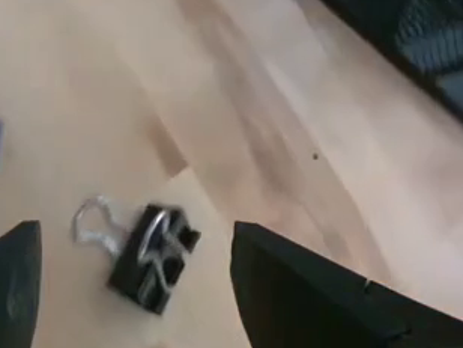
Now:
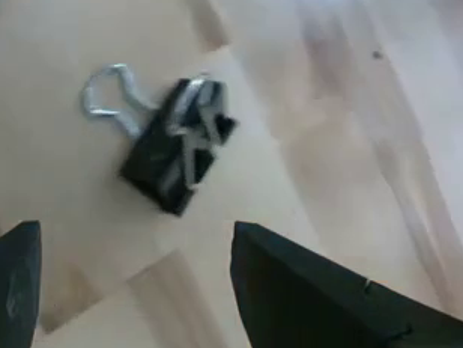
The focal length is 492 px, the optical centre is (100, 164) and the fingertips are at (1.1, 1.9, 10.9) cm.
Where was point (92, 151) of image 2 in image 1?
[83, 269]
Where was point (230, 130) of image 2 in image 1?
[195, 239]
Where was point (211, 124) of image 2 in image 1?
[175, 242]
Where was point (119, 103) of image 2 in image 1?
[103, 227]
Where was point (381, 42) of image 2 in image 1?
[317, 144]
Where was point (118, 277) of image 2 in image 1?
out of view
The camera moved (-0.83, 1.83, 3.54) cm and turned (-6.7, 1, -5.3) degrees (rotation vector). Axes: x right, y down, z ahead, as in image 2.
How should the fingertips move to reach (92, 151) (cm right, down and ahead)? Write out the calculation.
Match in image 1: (83, 269)
Lens distortion: small
Corrected for the turn = (83, 269) rotated by (6.7, -1, 5.3) degrees = (68, 208)
Parallax in y = 208 - 151 = 57 px
Pixels from centre = 208 - 164 = 44 px
Depth = (focal length * move down - pixels from centre * move ahead) / parallax = (492 * 1.83 - 44 * 3.54) / 57 = (900.36 - 155.76) / 57 = 744.6 / 57 = 13.1 cm
Right of the camera = (x - centre x) * depth / focal length = (92 - 100) * 13.1 / 492 = -0.2 cm
Down from the camera = (y - centre y) * depth / focal length = (151 - 164) * 13.1 / 492 = -0.3 cm
Offset = (right, down, depth) - fingertips = (-0.2, -0.3, 13.1) - (1.1, 1.9, 10.9) = (-1.3, -2.2, 2.2) cm
Between the fingers? no
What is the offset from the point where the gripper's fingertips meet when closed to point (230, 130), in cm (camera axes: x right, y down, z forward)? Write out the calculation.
Match in image 1: (195, 239)
Lens distortion: small
Corrected for the turn = (195, 239) rotated by (6.7, -1, 5.3) degrees = (180, 189)
Parallax in y = 189 - 130 = 59 px
Pixels from centre = 189 - 164 = 25 px
Depth = (focal length * move down - pixels from centre * move ahead) / parallax = (492 * 1.83 - 25 * 3.54) / 59 = (900.36 - 88.5) / 59 = 811.86 / 59 = 13.8 cm
Right of the camera = (x - centre x) * depth / focal length = (230 - 100) * 13.8 / 492 = 3.6 cm
Down from the camera = (y - centre y) * depth / focal length = (130 - 164) * 13.8 / 492 = -1.0 cm
Offset = (right, down, depth) - fingertips = (3.6, -1.0, 13.8) - (1.1, 1.9, 10.9) = (2.5, -2.9, 2.9) cm
Between the fingers? no
